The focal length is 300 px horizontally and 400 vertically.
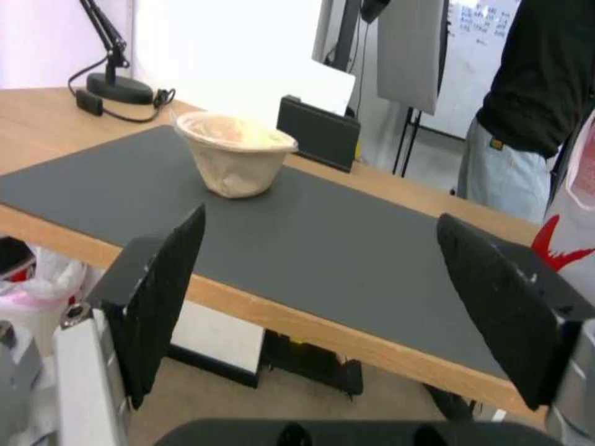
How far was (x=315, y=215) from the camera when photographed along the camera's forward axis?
18.55 inches

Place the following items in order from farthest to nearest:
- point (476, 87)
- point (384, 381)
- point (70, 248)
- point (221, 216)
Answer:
point (476, 87), point (384, 381), point (221, 216), point (70, 248)

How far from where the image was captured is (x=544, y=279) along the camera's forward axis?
0.084 meters

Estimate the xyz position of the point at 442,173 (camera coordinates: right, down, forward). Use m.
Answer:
(1.486, -0.393, 3.060)

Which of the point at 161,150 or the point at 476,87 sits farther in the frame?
the point at 476,87

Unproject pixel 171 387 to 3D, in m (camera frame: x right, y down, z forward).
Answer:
(-0.474, 0.461, 1.131)

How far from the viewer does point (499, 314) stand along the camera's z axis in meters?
0.094

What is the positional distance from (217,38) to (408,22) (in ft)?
4.384

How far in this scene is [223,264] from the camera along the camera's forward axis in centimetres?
30.8

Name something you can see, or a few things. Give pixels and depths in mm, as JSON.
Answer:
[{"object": "bowl", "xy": [233, 152], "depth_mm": 377}]

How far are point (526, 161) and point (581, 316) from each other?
145.0 centimetres

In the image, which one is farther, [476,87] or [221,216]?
[476,87]

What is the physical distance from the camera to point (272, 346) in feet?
4.455

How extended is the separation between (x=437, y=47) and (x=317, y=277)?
1.732 metres

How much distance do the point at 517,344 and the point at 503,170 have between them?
4.720 feet

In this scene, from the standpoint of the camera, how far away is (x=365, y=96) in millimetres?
3088

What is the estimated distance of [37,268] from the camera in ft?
2.756

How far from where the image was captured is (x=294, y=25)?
0.822 m
